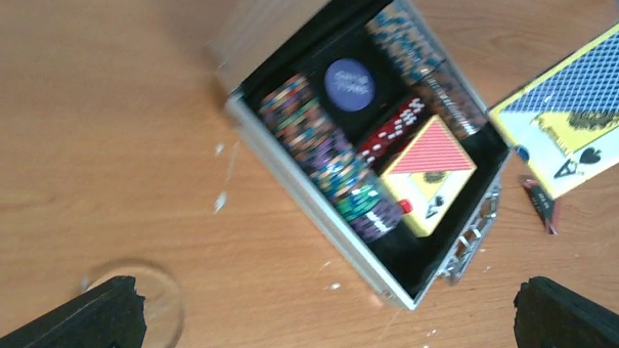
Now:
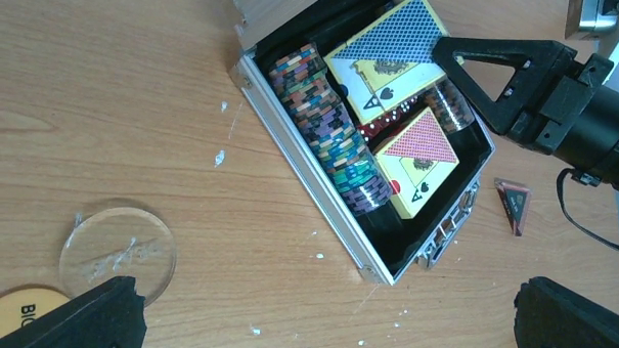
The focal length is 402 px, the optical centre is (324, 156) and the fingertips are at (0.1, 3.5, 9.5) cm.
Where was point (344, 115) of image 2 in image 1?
[341, 141]
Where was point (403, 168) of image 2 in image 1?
[413, 184]
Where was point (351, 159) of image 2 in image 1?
[353, 186]
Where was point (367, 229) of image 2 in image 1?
[381, 254]
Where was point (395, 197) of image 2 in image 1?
[407, 216]
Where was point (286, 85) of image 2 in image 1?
[278, 120]
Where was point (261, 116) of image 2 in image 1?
[257, 153]
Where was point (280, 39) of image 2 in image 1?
[267, 73]
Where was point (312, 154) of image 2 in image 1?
[313, 185]
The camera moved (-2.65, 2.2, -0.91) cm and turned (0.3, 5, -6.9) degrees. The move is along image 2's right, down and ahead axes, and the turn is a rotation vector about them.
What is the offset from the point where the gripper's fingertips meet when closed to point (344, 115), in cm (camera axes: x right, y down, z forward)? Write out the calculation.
In image 1: (341, 141)
Lens distortion: small
Corrected for the turn = (341, 141) rotated by (-0.3, -5, 6.9) degrees = (308, 143)
Parallax in x = 308 - 344 = -36 px
Pixels from centre = 308 - 324 = -16 px
Depth = (focal length * move right - pixels from centre * move ahead) / parallax = (402 * (-2.65) - (-16) * (-0.91)) / (-36) = (-1065.3 - 14.56) / (-36) = -1079.86 / (-36) = 30.0 cm
Right of the camera = (x - centre x) * depth / focal length = (344 - 324) * 30.0 / 402 = 1.5 cm
Down from the camera = (y - centre y) * depth / focal length = (115 - 156) * 30.0 / 402 = -3.1 cm
From the fingertips = (right, down, depth) - fingertips = (1.5, -3.1, 30.0) - (0.1, 3.5, 9.5) = (1.4, -6.6, 20.5) cm
Would the fingertips close on that exact spot? no
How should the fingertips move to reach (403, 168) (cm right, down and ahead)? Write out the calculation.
In image 1: (413, 184)
Lens distortion: small
Corrected for the turn = (413, 184) rotated by (-0.3, -5, 6.9) degrees = (373, 194)
Parallax in x = 373 - 403 = -30 px
Pixels from centre = 373 - 324 = 49 px
Depth = (focal length * move right - pixels from centre * move ahead) / parallax = (402 * (-2.65) - 49 * (-0.91)) / (-30) = (-1065.3 - (-44.59)) / (-30) = -1020.71 / (-30) = 34.0 cm
Right of the camera = (x - centre x) * depth / focal length = (403 - 324) * 34.0 / 402 = 6.7 cm
Down from the camera = (y - centre y) * depth / focal length = (168 - 156) * 34.0 / 402 = 1.0 cm
From the fingertips = (right, down, depth) - fingertips = (6.7, 1.0, 34.0) - (0.1, 3.5, 9.5) = (6.6, -2.5, 24.5) cm
Would the fingertips close on that exact spot? no
